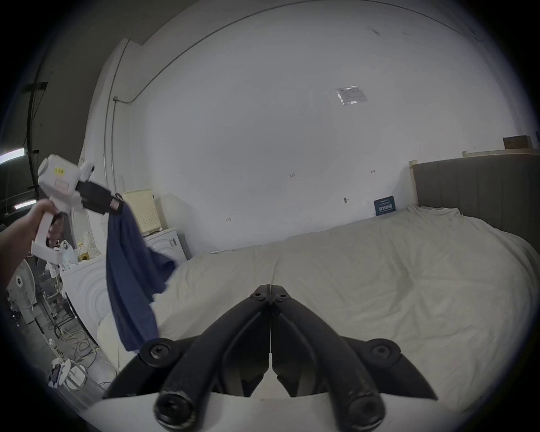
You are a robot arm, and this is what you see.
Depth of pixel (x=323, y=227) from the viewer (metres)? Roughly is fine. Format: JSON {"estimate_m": 1.2}
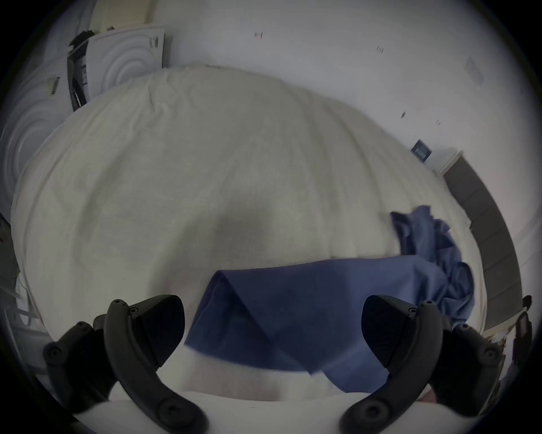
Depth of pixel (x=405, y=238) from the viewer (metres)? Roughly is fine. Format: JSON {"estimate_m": 0.2}
